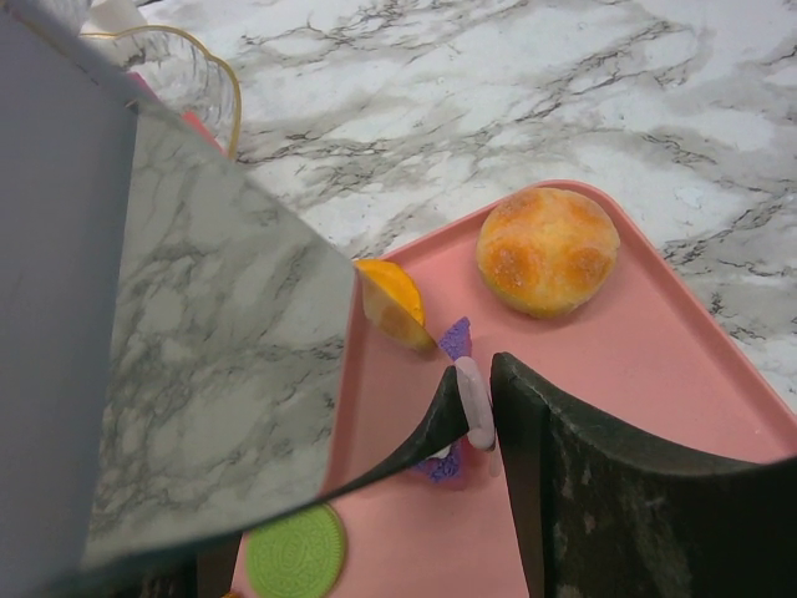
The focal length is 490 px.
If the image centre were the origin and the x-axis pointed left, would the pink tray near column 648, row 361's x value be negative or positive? negative
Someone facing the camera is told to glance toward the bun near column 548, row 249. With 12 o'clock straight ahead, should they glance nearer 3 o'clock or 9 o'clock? 9 o'clock
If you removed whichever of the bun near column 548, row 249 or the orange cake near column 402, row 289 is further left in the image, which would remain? the bun
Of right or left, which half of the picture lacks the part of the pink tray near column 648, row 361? left
